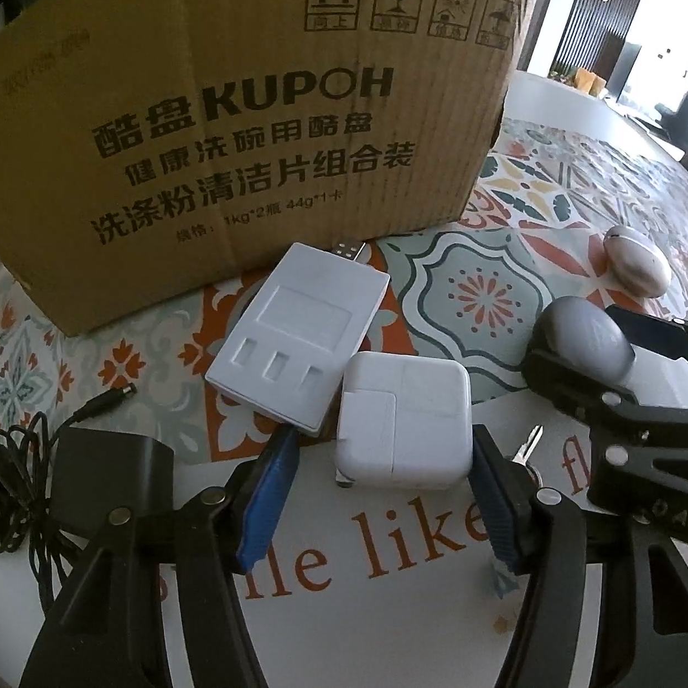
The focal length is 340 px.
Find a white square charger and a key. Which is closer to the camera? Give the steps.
White square charger: pixel (400, 417), depth ≈ 10.4 cm
Key: pixel (527, 447), depth ≈ 13.0 cm
Comparison: 10.4 < 13.0
Closer to the camera: white square charger
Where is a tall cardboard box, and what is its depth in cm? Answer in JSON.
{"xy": [217, 134], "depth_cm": 9.0}
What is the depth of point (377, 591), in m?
0.099
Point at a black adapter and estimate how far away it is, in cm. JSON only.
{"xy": [112, 477], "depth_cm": 8.2}
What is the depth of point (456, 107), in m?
0.116
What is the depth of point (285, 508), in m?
0.111
